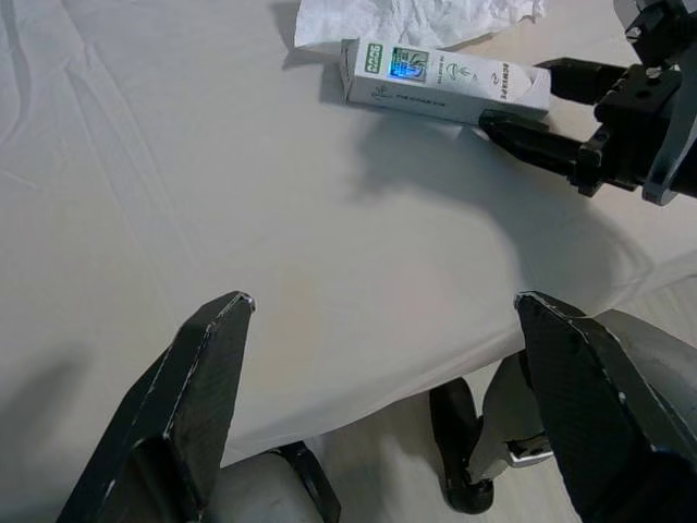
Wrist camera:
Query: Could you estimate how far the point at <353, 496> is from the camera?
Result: 623 mm
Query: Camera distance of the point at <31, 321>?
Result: 223 mm
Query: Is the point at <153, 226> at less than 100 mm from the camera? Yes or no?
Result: No
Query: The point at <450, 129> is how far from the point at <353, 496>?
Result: 532 mm
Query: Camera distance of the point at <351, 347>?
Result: 247 mm
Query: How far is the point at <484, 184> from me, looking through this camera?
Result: 287 mm
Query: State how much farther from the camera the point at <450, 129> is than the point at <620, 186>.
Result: 40 mm
